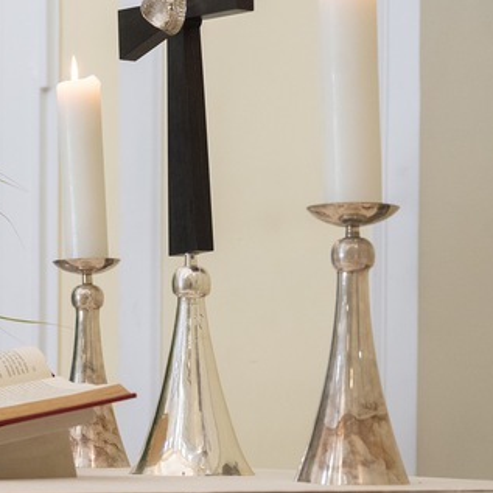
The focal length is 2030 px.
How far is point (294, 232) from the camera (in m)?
2.555
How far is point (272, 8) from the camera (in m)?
2.596
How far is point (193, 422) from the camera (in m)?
1.831
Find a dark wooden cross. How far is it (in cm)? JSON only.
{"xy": [187, 36], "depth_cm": 199.3}
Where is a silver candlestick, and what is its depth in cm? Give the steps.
Location: (353, 369)
Endpoints: (353, 204), (353, 484)
Apparent span = 484 - 204 = 280 px
Physical span ≈ 22.4 cm
Distance = focal length · physical span / apparent span = 2030 · 22.4 / 280 = 162.4 cm
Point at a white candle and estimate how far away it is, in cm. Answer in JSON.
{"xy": [349, 76], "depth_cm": 164.8}
